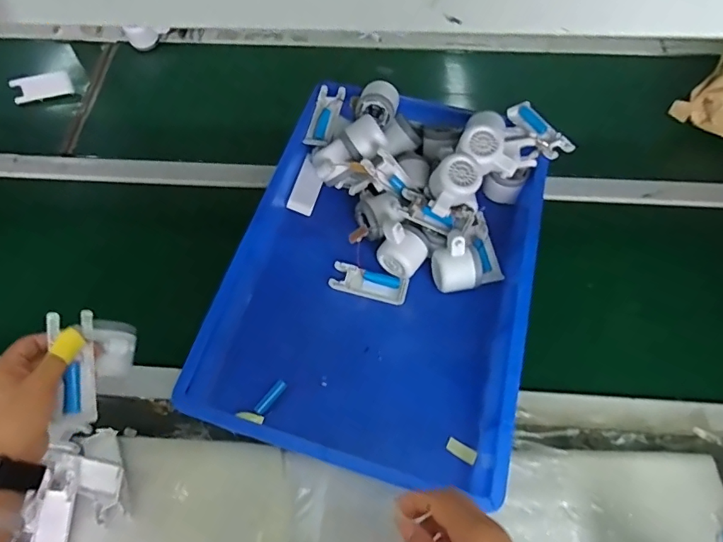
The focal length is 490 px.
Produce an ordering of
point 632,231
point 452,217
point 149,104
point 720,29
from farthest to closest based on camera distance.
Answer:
point 149,104 → point 632,231 → point 452,217 → point 720,29

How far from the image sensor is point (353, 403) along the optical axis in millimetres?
603

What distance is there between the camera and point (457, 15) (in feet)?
0.659

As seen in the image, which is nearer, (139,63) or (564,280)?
(564,280)

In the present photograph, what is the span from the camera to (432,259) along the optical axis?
0.679 meters

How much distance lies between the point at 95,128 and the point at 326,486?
2.377 feet

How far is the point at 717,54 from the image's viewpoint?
88.5 centimetres

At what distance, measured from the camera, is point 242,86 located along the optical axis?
951 mm

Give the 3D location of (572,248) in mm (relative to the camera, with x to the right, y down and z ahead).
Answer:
(302, -33, 745)

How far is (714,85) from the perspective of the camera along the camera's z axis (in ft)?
2.632

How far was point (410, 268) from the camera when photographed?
678 millimetres

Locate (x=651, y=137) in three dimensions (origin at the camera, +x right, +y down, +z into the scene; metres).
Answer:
(0.471, -0.220, 0.854)

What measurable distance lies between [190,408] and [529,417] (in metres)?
0.400

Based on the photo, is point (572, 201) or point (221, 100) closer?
point (572, 201)

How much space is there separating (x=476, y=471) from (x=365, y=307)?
0.238 metres

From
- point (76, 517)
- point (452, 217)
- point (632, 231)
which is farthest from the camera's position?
point (632, 231)

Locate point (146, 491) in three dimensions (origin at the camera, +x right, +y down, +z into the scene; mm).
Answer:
(-245, 252, 541)

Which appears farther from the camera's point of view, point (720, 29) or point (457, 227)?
point (457, 227)

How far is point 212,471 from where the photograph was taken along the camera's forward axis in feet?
1.834

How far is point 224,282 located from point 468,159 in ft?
1.142

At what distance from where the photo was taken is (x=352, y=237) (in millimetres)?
681

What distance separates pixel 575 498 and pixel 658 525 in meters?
0.086

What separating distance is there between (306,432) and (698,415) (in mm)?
468
